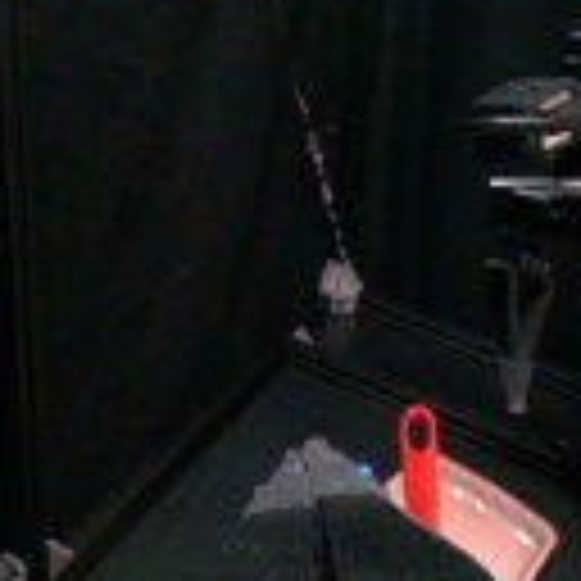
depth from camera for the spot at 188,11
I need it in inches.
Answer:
21.8
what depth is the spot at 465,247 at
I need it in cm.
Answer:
87.8
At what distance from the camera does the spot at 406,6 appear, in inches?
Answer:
33.9
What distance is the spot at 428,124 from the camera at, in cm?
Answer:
87.1
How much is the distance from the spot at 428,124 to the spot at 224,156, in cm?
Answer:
33.7
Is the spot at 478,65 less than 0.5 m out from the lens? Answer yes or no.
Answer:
no
